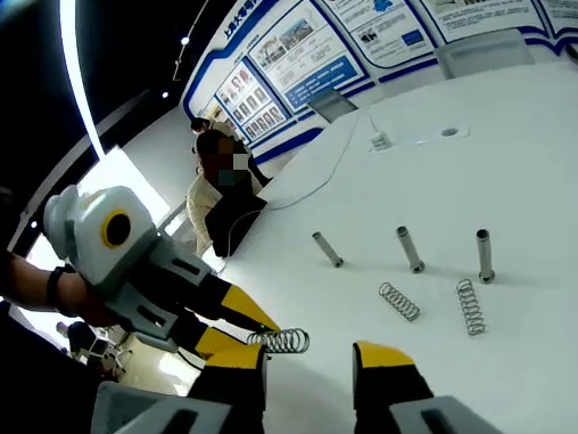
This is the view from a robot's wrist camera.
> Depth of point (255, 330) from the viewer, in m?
About 0.157 metres.
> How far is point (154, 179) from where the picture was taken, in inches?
Somewhere near 154.8 inches.
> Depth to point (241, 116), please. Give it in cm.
346.5 centimetres from the camera.
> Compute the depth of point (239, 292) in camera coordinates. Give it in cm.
That's 16.4 centimetres.
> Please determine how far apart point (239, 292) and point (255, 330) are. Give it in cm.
About 3.0 centimetres, straight-line.
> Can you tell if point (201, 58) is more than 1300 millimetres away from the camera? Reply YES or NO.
YES
